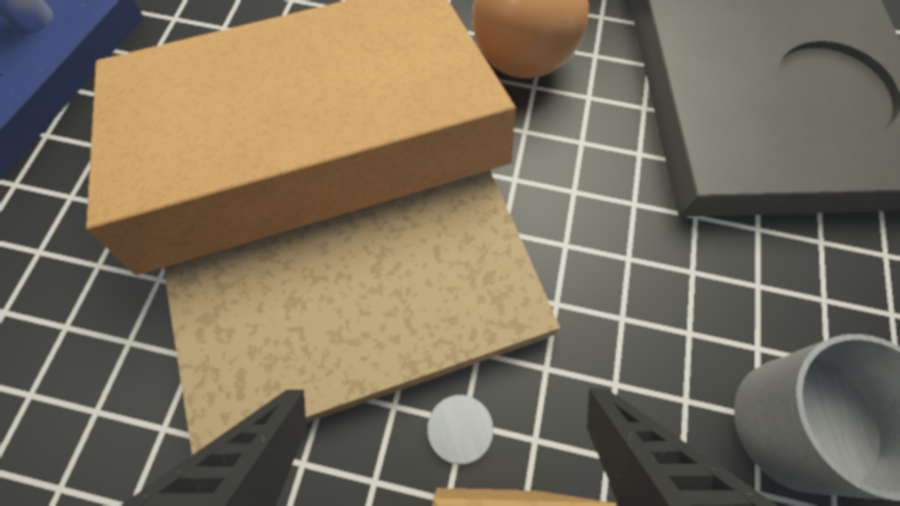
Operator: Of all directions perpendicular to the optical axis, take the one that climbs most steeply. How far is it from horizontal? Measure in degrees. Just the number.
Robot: 23
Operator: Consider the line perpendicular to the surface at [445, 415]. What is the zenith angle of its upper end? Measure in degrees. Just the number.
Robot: 0
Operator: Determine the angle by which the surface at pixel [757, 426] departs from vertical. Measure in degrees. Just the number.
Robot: 1
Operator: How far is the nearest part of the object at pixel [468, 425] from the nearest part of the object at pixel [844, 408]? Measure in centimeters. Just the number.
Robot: 7.5
